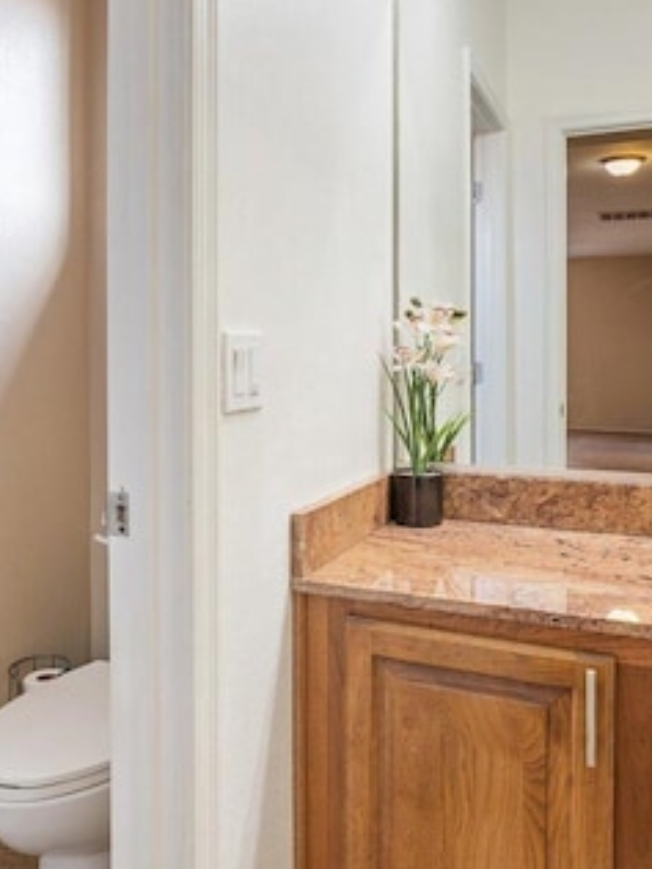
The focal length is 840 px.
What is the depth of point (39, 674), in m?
2.15
